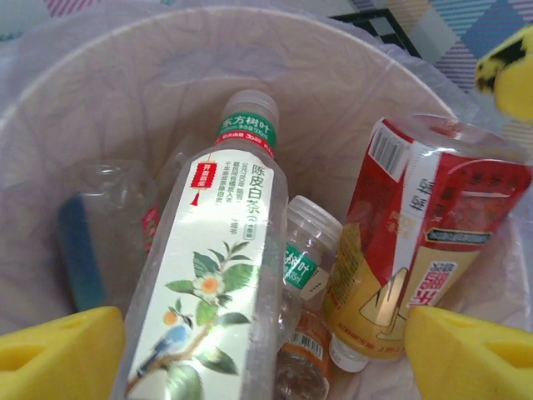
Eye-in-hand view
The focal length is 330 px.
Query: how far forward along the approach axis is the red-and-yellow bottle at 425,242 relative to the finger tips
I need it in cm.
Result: Around 6.0 cm
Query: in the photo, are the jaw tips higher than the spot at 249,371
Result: Yes
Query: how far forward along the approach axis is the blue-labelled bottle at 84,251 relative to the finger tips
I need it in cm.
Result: Around 8.4 cm
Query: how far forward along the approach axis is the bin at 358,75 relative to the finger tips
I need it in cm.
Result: Around 15.3 cm
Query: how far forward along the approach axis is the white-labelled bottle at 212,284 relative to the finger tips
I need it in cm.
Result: Around 3.4 cm
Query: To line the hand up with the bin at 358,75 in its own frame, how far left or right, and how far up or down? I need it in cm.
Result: Right 6.1 cm, up 5.3 cm
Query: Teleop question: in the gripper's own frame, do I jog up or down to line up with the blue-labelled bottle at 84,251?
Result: Down
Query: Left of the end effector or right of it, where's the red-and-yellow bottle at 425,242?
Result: Right
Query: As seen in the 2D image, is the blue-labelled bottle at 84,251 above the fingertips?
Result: Yes
